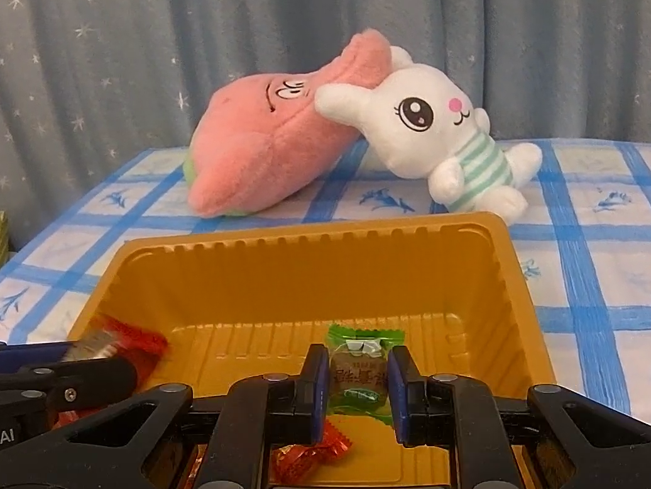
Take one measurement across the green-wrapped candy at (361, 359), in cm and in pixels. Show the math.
Actual size ≈ 2.6 cm
Opposite edges: (353, 415), (366, 329)
Size in the image = √((366 − 353)² + (415 − 329)²) = 87 px
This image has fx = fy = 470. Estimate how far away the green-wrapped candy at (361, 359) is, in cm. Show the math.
Distance = focal length × actual size / size in the image = 470 × 2.6 / 87 = 14.0 cm
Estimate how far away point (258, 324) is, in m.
0.332
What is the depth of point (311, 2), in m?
0.627
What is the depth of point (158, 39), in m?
0.620
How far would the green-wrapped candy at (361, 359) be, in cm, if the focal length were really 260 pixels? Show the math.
Distance = focal length × actual size / size in the image = 260 × 2.6 / 87 = 7.8 cm
